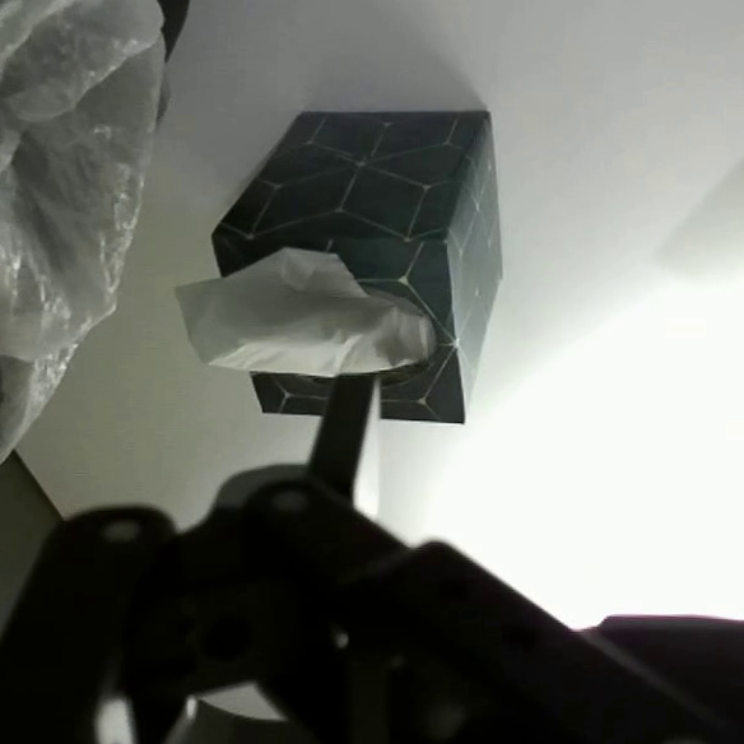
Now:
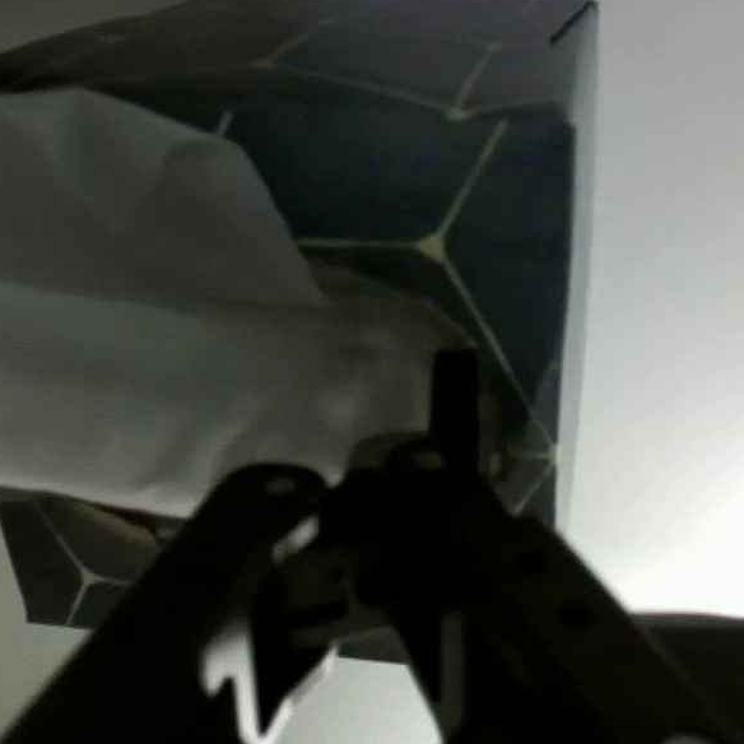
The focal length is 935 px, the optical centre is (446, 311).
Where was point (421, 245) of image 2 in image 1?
[400, 280]
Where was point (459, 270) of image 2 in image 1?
[413, 287]
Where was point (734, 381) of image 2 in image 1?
[571, 285]
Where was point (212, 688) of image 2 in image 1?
on the gripper
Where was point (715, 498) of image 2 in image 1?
[568, 342]
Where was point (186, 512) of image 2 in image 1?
[329, 376]
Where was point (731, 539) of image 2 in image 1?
[578, 362]
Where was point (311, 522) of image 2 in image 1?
on the gripper
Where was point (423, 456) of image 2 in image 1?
on the gripper
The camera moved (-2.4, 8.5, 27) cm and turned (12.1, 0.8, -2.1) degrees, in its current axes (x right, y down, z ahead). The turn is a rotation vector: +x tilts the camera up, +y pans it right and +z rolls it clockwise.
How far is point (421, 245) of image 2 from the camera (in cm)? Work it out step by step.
In image 1: (400, 280)
Lens distortion: small
Without the rotation = (400, 280) rotated by (-12.1, -0.8, 2.1) degrees = (384, 477)
Shift in y = 477 - 245 = 232 px
Pixels from centre = 477 - 311 = 166 px
Depth = (focal length * move down - pixels from centre * move ahead) / shift = (935 * 8.5 - 166 * 27) / 232 = (7947.5 - 4482) / 232 = 3465.5 / 232 = 14.9 cm
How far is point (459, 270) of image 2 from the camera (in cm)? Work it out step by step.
In image 1: (413, 287)
Lens distortion: small
Without the rotation = (413, 287) rotated by (-12.1, -0.8, 2.1) degrees = (396, 485)
Shift in y = 485 - 270 = 215 px
Pixels from centre = 485 - 311 = 174 px
Depth = (focal length * move down - pixels from centre * move ahead) / shift = (935 * 8.5 - 174 * 27) / 215 = (7947.5 - 4698) / 215 = 3249.5 / 215 = 15.1 cm
